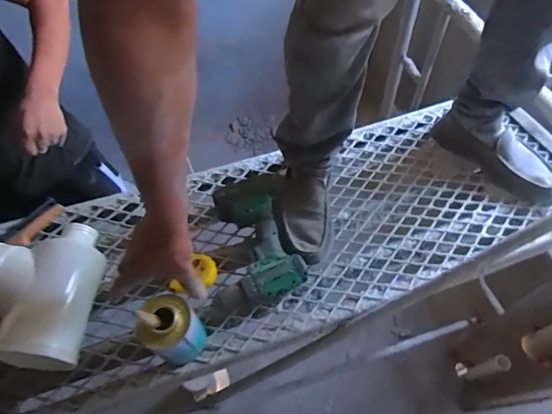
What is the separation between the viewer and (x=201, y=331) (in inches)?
26.38

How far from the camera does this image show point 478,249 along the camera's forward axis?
724mm

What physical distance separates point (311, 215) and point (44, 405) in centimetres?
52.3

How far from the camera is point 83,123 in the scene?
1.110m

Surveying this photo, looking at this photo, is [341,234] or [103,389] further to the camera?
[341,234]

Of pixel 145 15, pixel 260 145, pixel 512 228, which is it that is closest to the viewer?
pixel 145 15

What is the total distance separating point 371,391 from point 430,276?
3.708 feet

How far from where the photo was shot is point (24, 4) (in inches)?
32.99

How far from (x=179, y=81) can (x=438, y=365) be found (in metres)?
1.757

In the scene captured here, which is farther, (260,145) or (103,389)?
(260,145)

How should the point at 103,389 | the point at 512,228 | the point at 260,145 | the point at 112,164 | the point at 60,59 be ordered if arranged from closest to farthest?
the point at 103,389 < the point at 512,228 < the point at 60,59 < the point at 112,164 < the point at 260,145

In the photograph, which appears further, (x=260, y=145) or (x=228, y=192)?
(x=260, y=145)

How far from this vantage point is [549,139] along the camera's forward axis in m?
0.839

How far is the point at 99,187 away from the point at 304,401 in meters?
1.130

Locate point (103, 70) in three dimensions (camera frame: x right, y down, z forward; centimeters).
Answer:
(-13.5, -10.7, 31.9)

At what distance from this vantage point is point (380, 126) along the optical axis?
91.5 cm

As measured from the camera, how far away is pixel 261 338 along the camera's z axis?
2.185 feet

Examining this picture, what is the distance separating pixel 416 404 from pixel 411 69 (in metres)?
1.285

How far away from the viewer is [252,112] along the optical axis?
7.314ft

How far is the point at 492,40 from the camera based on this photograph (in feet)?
2.078

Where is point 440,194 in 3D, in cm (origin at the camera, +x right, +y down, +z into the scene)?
(33.1, -2.6, 81.3)

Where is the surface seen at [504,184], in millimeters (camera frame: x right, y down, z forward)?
(459, -46, 812)

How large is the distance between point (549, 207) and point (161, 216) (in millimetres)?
725
